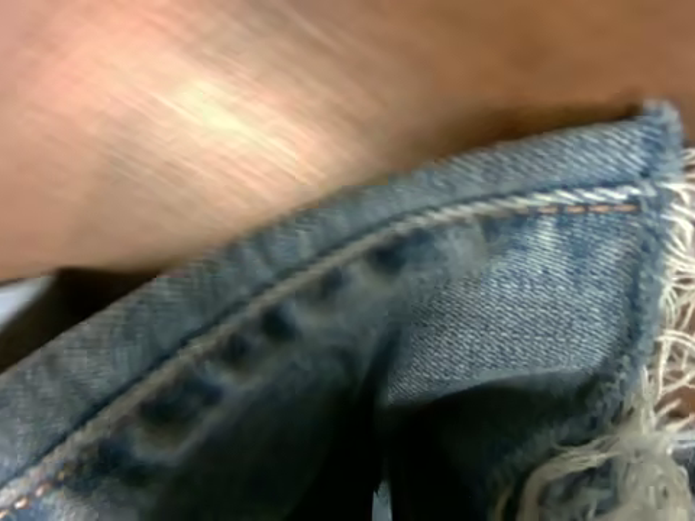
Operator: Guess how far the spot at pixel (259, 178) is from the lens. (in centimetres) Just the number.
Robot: 7.7
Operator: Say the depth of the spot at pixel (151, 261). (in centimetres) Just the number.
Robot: 9.7
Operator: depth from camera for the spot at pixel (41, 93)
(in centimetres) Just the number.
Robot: 8.7
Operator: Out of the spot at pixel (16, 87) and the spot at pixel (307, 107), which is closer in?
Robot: spot at pixel (307, 107)
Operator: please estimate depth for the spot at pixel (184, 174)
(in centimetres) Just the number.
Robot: 8.3
